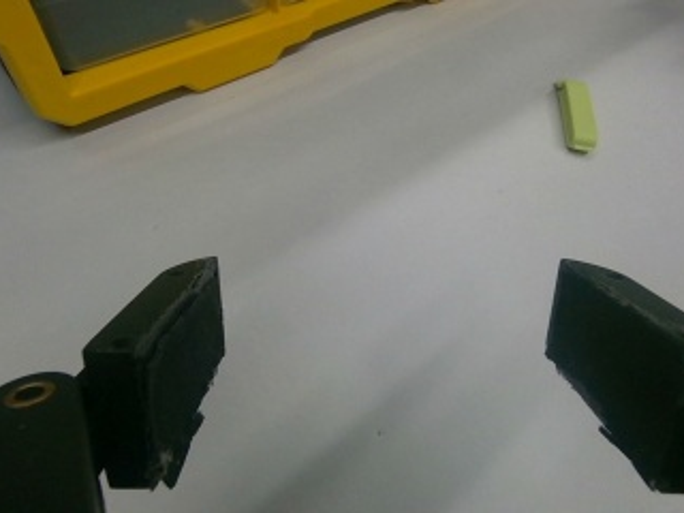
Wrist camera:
Q: What is the true 3D distance from the spot at pixel (582, 246) to the spot at pixel (276, 398)?
A. 6 inches
B. 4 inches
A: A.
Q: Would you say the spot at pixel (289, 313) is behind the spot at pixel (546, 140), depth-wise, from the camera's view?
A. No
B. Yes
A: A.
Q: the camera and the spot at pixel (407, 272) less than 5 inches apart?
A. Yes
B. No
A: B.
Q: Depth of the spot at pixel (582, 246) from the viewer?
A. 1 inch
B. 9 inches
C. 3 inches
D. 5 inches
A: B.
